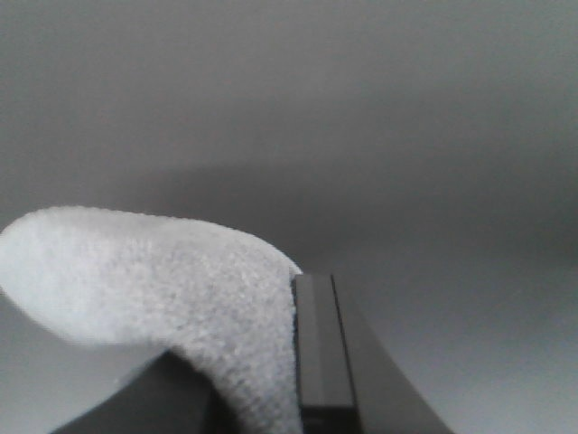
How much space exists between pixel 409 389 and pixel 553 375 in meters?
0.30

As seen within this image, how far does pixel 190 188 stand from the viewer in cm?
31.3

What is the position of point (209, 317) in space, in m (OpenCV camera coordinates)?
(-0.013, 0.023, 0.085)

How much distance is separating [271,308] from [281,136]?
0.25m

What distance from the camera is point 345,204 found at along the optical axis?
326 millimetres

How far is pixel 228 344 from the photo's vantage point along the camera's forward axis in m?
0.08

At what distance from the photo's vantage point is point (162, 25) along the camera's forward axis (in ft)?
1.16

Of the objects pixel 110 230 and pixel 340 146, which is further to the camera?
pixel 340 146

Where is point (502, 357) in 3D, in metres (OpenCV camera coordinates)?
(0.154, 0.111, 0.309)

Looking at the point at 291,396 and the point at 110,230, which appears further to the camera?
the point at 110,230

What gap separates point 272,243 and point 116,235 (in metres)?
0.20

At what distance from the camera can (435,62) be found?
0.37 m

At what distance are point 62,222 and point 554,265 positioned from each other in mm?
335

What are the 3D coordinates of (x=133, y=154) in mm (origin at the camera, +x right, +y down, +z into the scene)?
(-103, -30, 318)

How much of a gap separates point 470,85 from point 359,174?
0.423 feet

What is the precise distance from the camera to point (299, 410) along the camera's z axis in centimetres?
7.2

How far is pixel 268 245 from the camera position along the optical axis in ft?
0.39

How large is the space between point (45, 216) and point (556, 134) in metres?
0.38

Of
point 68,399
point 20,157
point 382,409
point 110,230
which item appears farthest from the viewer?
point 20,157

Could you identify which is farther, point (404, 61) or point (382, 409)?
point (404, 61)

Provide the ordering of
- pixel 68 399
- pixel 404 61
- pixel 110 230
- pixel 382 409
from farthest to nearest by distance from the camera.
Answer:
1. pixel 404 61
2. pixel 68 399
3. pixel 110 230
4. pixel 382 409

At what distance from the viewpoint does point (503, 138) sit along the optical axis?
1.182 ft

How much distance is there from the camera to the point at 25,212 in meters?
0.30
